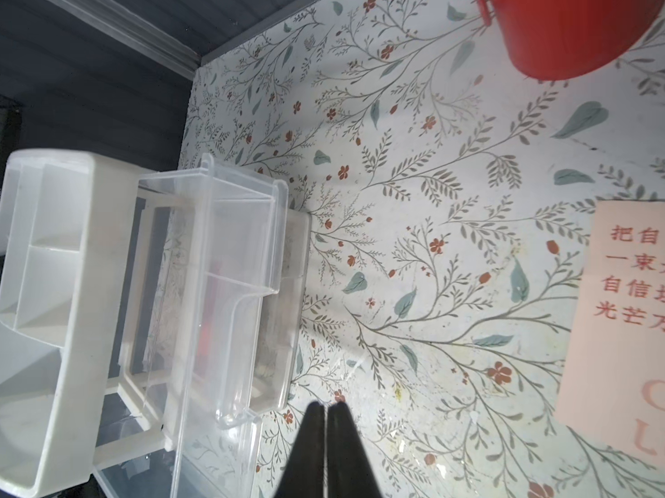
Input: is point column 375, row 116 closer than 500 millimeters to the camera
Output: Yes
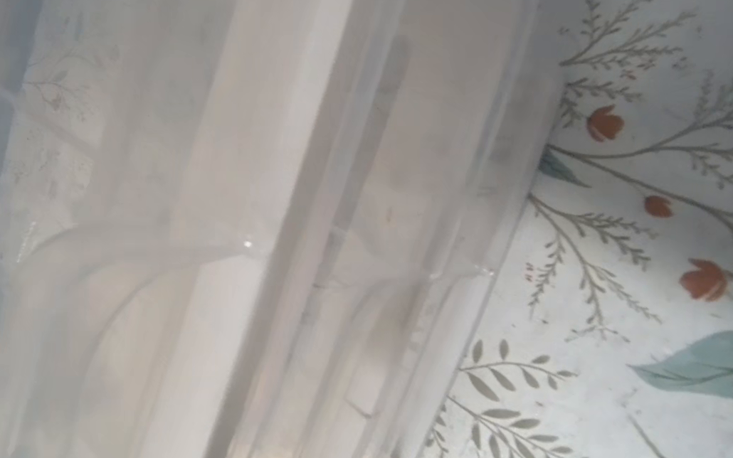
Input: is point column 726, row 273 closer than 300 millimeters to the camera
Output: Yes
